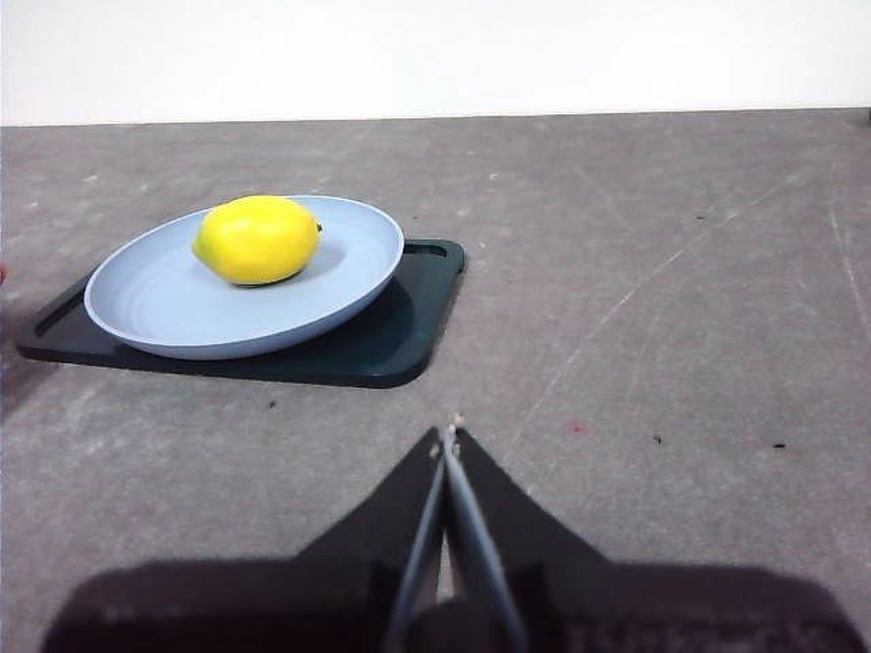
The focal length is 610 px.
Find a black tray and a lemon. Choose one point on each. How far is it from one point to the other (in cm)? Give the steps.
Black tray: at (383, 347), depth ≈ 35.1 cm
Lemon: at (259, 238), depth ≈ 38.2 cm
Difference in the image plane ≈ 10.4 cm
Depth difference = 38.2 − 35.1 = 3.1 cm
Straight-line distance = √(difference in the image plane² + depth difference²) = √(10.4² + 3.1²) = 10.9 cm
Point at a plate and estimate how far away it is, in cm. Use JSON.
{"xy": [153, 295], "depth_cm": 40.7}
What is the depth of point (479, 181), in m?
0.57
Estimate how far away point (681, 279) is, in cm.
40.0
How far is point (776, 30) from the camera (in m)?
0.65
